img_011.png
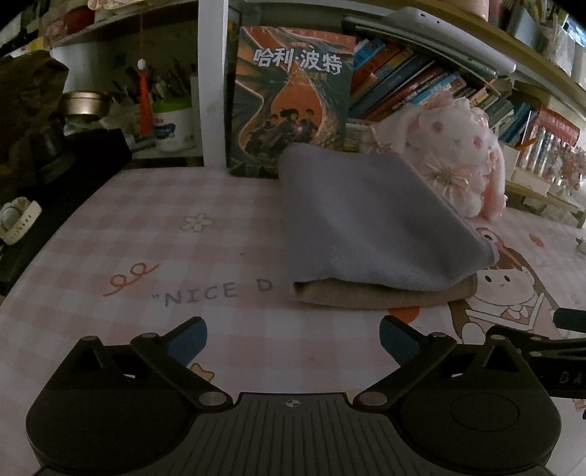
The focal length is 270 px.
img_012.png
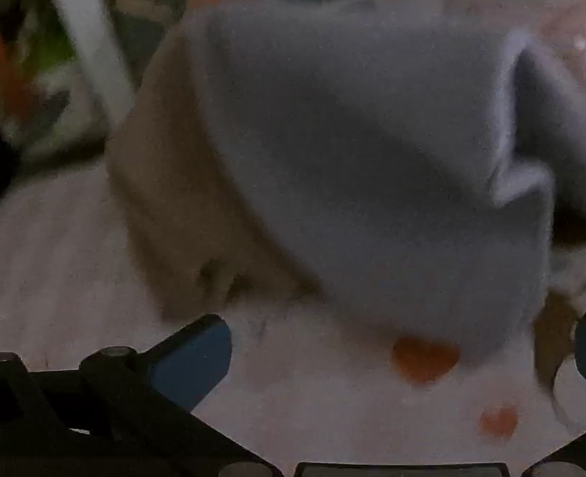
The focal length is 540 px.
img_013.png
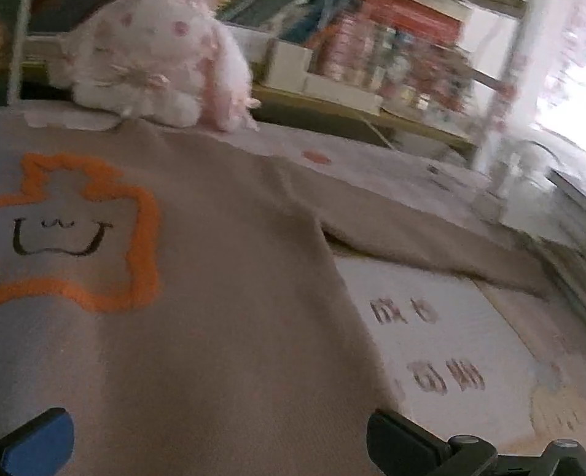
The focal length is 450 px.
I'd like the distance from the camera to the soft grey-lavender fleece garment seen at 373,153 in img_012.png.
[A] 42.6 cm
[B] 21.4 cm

B

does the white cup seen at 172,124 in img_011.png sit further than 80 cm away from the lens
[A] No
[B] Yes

A

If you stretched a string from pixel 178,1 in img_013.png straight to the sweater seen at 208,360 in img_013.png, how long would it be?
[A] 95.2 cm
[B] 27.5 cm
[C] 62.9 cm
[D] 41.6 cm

D

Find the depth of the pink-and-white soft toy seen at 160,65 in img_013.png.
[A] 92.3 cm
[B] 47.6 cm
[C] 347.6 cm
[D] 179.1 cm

B

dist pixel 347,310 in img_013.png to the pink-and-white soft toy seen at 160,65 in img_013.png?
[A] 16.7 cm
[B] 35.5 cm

B

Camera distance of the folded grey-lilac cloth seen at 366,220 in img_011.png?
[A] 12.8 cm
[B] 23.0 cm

B

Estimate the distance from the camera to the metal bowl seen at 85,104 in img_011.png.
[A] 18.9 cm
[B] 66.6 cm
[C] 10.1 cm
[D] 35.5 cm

D

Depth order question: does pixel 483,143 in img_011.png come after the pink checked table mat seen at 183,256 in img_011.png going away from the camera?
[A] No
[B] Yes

B

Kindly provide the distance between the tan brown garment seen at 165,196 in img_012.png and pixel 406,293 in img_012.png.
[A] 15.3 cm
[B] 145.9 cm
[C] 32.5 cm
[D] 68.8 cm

A

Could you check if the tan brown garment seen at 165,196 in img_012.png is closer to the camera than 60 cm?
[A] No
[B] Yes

B

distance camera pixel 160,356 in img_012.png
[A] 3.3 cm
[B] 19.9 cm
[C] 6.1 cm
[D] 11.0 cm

D

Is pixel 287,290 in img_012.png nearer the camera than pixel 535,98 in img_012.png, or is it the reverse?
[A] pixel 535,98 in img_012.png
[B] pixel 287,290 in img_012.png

A

